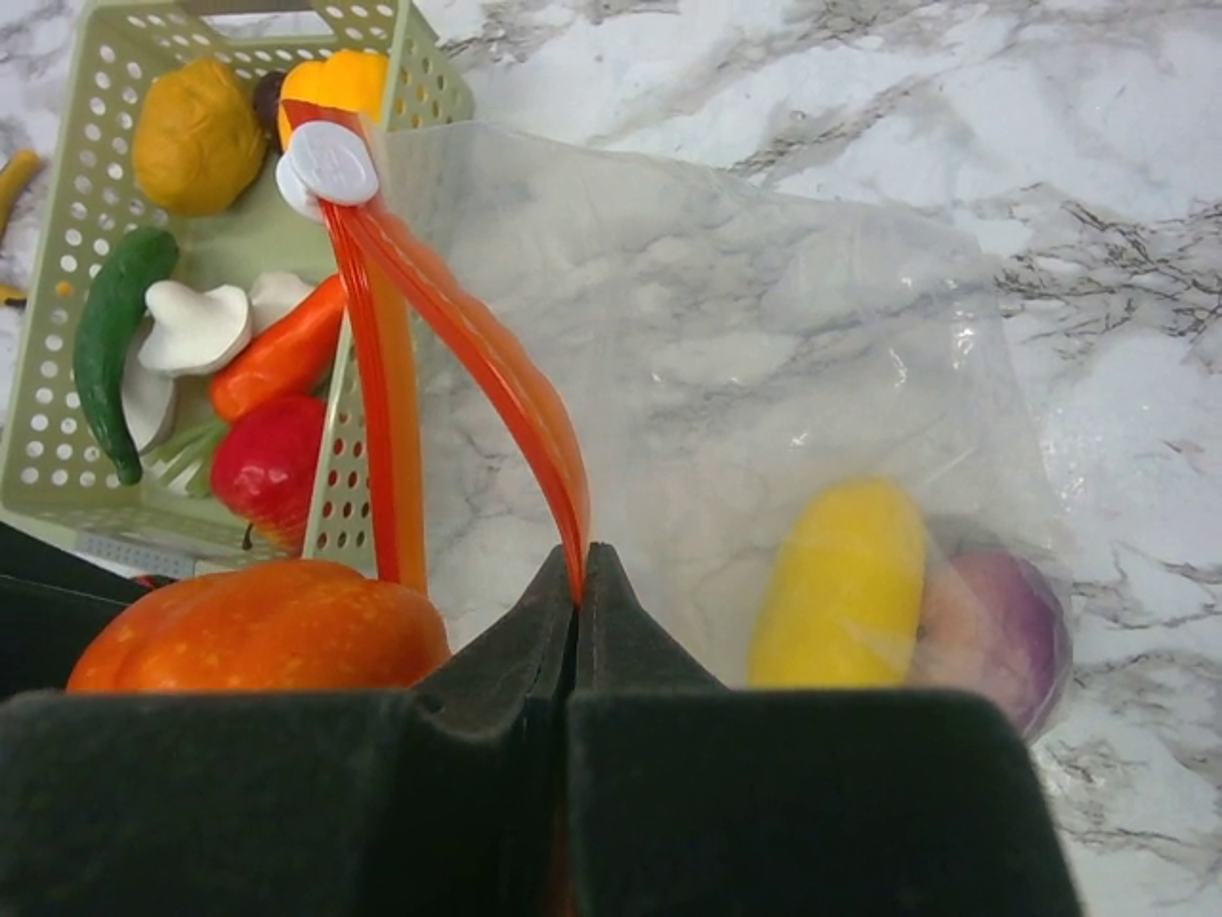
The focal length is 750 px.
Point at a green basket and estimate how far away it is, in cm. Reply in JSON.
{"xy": [86, 134], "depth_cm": 40.7}
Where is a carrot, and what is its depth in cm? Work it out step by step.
Location: (289, 348)
Endpoints: (265, 329), (313, 386)
Span in the image = √((313 - 265)² + (386 - 329)²) = 75 px
Physical span ≈ 3.8 cm
Distance = focal length · physical span / span in the image = 750 · 3.8 / 75 = 38.0 cm
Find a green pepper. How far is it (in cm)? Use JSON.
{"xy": [113, 335], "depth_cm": 38.8}
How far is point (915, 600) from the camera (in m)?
0.265
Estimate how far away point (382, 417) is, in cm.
14.6
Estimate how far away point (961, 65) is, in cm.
34.5
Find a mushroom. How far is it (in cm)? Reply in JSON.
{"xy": [201, 325], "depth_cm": 38.9}
